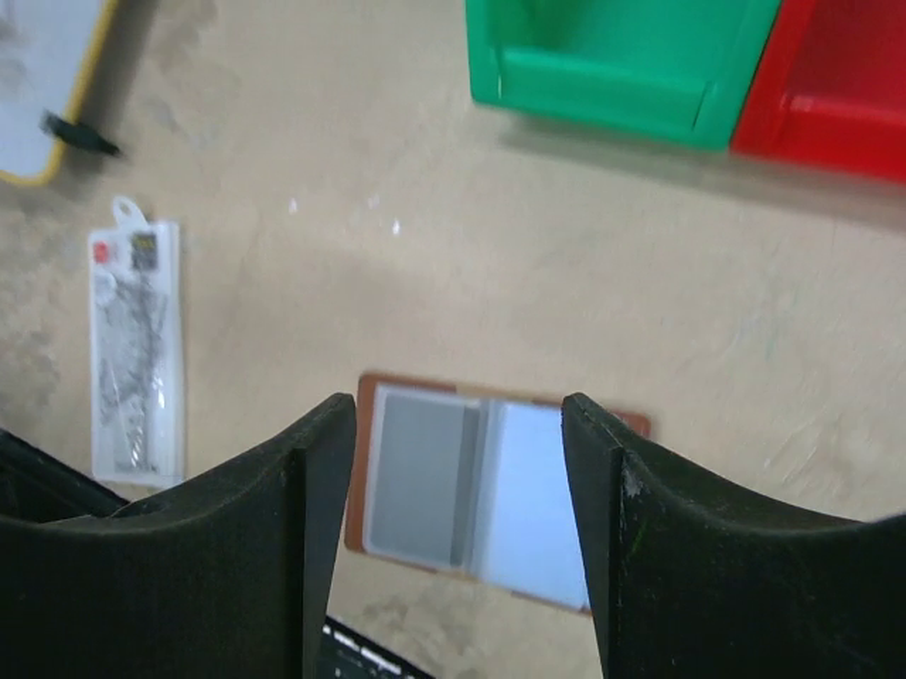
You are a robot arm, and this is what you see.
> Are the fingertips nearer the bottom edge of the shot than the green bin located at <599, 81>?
yes
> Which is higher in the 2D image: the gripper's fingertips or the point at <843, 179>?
the point at <843, 179>
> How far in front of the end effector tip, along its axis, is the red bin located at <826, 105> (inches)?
4.8 in
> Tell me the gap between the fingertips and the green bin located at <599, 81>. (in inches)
6.6 in
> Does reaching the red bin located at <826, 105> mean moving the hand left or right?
right
